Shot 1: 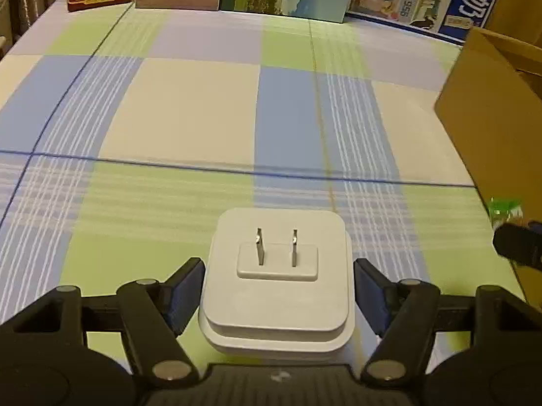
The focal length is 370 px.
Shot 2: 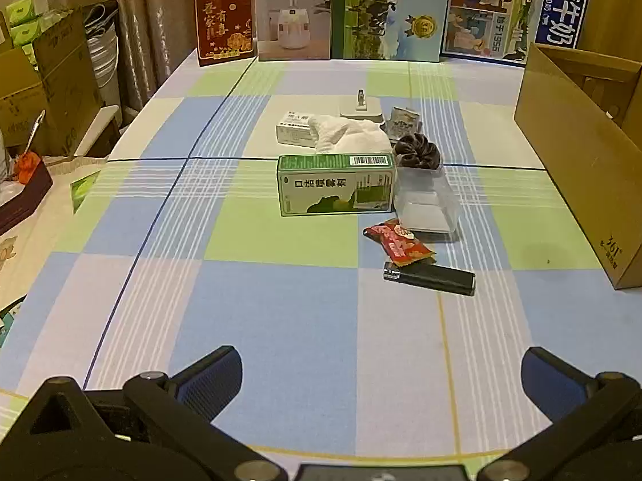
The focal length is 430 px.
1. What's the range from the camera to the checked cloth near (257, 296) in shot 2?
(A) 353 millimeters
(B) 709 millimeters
A
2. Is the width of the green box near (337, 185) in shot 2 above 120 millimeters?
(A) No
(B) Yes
A
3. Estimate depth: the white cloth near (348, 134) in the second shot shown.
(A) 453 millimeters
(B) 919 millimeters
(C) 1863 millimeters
A
